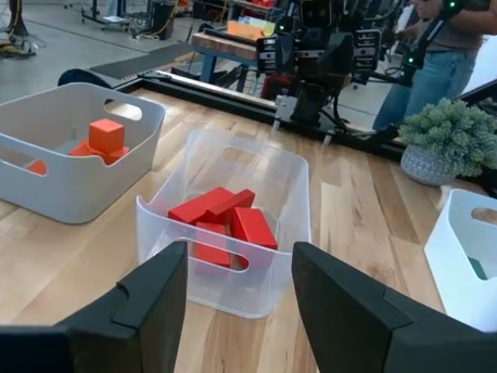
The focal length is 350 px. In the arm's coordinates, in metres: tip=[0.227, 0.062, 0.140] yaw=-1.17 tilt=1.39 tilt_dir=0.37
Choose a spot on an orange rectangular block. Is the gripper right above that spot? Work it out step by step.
Orange rectangular block: at (217, 258)
Where the gripper would land: below the picture
Offset right in the picture: about 0.015 m
Offset up in the picture: about 0.147 m
Picture right, in the arm's axes = (cos(yaw), sin(yaw)) = (cos(-1.17), sin(-1.17)) = (0.390, -0.921)
Picture up, in the arm's axes = (-sin(yaw), cos(yaw)) = (0.921, 0.390)
Move = offset right * picture right + offset up * picture up = 0.015 * (0.390, -0.921) + 0.147 * (0.921, 0.390) = (0.141, 0.044) m
New position = tip + move = (0.227, 0.062) + (0.141, 0.044) = (0.368, 0.106) m
Length of the move = sqrt(0.141^2 + 0.044^2) = 0.148 m
Lined up (within 0.02 m)? 0.148 >= 0.02, so no
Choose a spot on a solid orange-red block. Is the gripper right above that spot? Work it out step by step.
Solid orange-red block: at (106, 130)
Where the gripper would land: below the picture
Offset right in the picture: about -0.122 m
Offset up in the picture: about 0.309 m
Picture right, in the arm's axes = (cos(yaw), sin(yaw)) = (cos(-1.17), sin(-1.17)) = (0.390, -0.921)
Picture up, in the arm's axes = (-sin(yaw), cos(yaw)) = (0.921, 0.390)
Move = offset right * picture right + offset up * picture up = -0.122 * (0.390, -0.921) + 0.309 * (0.921, 0.390) = (0.237, 0.233) m
New position = tip + move = (0.227, 0.062) + (0.237, 0.233) = (0.464, 0.295) m
Length of the move = sqrt(0.237^2 + 0.233^2) = 0.332 m
Lined up (within 0.02 m)? 0.332 >= 0.02, so no
